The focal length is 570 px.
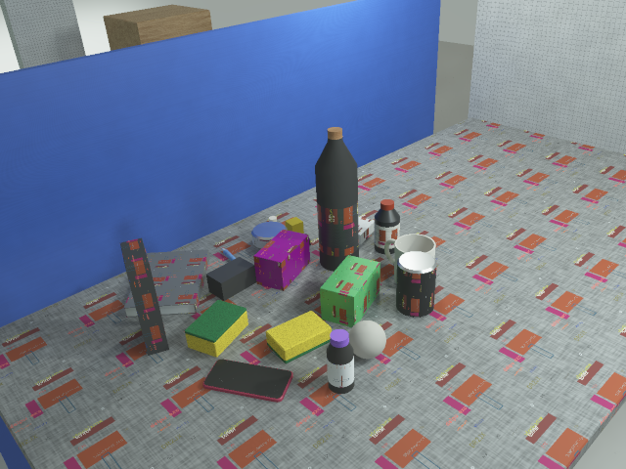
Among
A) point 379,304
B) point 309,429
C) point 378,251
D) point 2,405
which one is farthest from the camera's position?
point 378,251

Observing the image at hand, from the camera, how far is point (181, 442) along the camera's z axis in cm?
87.6

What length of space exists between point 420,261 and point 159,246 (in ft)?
2.561

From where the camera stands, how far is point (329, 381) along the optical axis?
37.31 inches

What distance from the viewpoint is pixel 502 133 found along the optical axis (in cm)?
192.5

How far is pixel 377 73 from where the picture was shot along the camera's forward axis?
6.283ft

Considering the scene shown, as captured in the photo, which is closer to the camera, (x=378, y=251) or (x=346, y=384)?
(x=346, y=384)

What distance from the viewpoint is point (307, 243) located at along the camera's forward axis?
1264 millimetres

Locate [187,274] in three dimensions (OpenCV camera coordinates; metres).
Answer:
(-0.271, 0.085, 1.237)

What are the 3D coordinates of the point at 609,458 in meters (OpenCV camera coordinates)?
(0.781, 0.590, 1.508)

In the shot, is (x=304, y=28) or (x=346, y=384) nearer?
(x=346, y=384)

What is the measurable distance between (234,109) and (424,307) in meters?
0.802

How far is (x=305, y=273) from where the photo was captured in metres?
1.259

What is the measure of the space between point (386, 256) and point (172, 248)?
0.647 m

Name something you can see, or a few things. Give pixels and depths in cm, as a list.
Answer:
- book (176, 280): 121.6 cm
- can (416, 283): 106.1 cm

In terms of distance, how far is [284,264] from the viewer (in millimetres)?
1181

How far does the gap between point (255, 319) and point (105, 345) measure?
0.287 metres

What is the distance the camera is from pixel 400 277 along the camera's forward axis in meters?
1.078
